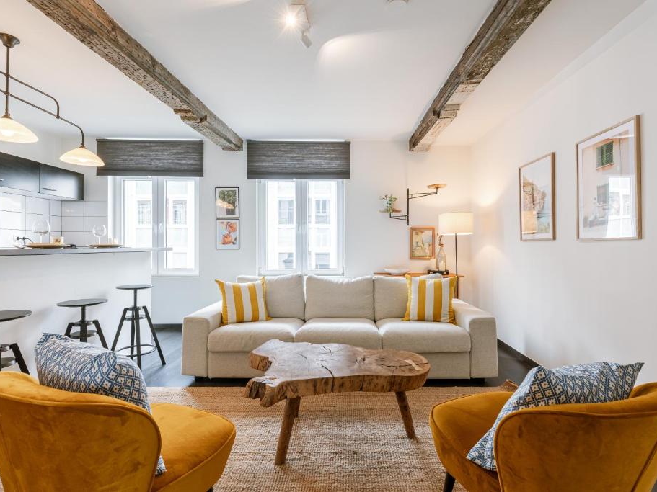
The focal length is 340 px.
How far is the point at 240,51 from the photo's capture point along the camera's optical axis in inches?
98.1

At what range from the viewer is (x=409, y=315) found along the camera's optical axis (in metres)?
3.19

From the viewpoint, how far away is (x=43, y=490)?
98 centimetres

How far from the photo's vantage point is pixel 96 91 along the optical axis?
3226 mm

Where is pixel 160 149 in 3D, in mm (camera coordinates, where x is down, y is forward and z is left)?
(-1309, 4654, 2264)

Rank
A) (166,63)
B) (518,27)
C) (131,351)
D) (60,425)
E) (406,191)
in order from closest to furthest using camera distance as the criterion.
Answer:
(60,425)
(518,27)
(166,63)
(131,351)
(406,191)

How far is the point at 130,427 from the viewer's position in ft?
3.13

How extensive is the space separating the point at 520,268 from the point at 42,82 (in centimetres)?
479

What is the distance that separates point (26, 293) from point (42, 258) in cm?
27

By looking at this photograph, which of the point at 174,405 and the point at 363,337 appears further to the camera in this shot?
the point at 363,337

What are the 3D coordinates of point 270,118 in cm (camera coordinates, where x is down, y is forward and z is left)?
(-144, 382, 65)

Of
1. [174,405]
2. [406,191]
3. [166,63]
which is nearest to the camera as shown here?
[174,405]

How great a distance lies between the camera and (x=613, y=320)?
85.5 inches

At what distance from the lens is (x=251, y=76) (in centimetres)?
287

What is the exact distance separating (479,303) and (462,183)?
1648mm

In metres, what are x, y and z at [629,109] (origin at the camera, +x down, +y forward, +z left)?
(-0.86, 2.02, -1.89)

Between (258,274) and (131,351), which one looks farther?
(258,274)

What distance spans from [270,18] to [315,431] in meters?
2.61

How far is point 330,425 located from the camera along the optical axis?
2.17 meters

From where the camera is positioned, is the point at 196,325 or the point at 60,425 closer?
the point at 60,425

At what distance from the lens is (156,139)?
466 centimetres

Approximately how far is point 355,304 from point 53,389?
267cm

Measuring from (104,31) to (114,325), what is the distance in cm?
252
